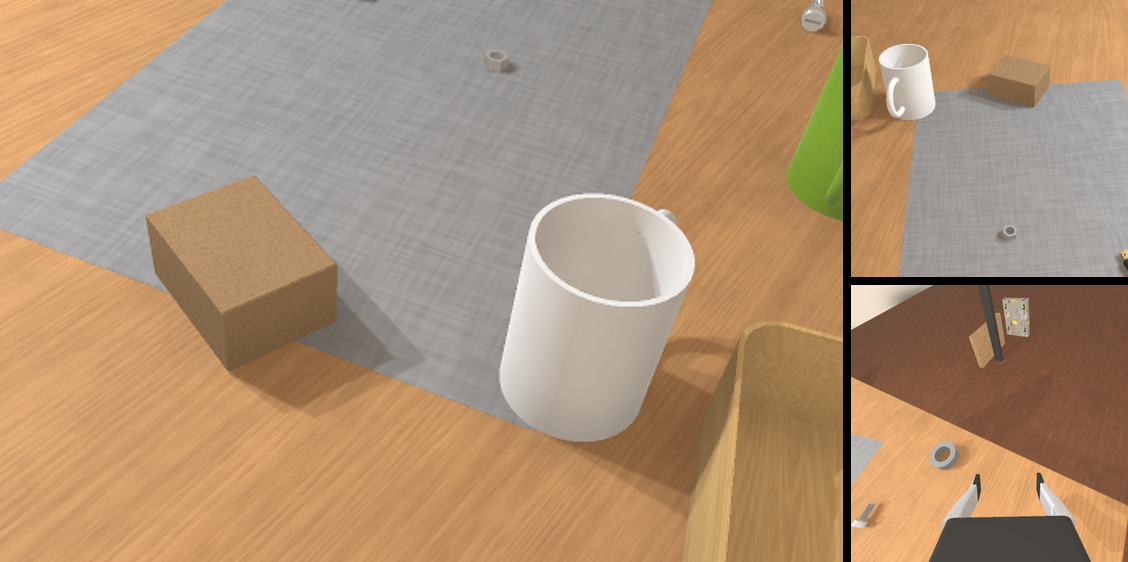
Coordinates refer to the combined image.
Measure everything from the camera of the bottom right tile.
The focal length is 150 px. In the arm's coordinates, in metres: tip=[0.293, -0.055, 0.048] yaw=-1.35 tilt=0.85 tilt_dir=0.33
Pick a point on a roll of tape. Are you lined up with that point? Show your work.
Roll of tape: at (938, 452)
Where the gripper would land if lowered vertically: (1015, 493)
Error right in the image ≈ -0.151 m
Error up in the image ≈ 0.080 m
Image right, in the arm's axes = (cos(yaw), sin(yaw)) = (cos(-1.35), sin(-1.35)) = (0.219, -0.976)
Image up, in the arm's axes = (-sin(yaw), cos(yaw)) = (0.976, 0.219)
Move = error right * image right + error up * image up = -0.151 * (0.219, -0.976) + 0.080 * (0.976, 0.219) = (0.045, 0.165) m
Target = tip + move = (0.293, -0.055) + (0.045, 0.165) = (0.338, 0.110) m
Length of the move = sqrt(0.045^2 + 0.165^2) = 0.171 m
Lined up (within 0.02 m)? 0.171 >= 0.02, so no
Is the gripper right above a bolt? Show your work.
Bolt: at (863, 518)
Where the gripper would land if lowered vertically: (1015, 493)
Error right in the image ≈ -0.260 m
Error up in the image ≈ -0.030 m
Image right, in the arm's axes = (cos(yaw), sin(yaw)) = (cos(-1.35), sin(-1.35)) = (0.219, -0.976)
Image up, in the arm's axes = (-sin(yaw), cos(yaw)) = (0.976, 0.219)
Move = error right * image right + error up * image up = -0.260 * (0.219, -0.976) + (-0.030) * (0.976, 0.219) = (-0.086, 0.247) m
Target = tip + move = (0.293, -0.055) + (-0.086, 0.247) = (0.207, 0.192) m
Length of the move = sqrt((-0.086)^2 + 0.247^2) = 0.262 m
Lined up (within 0.02 m)? 0.262 >= 0.02, so no
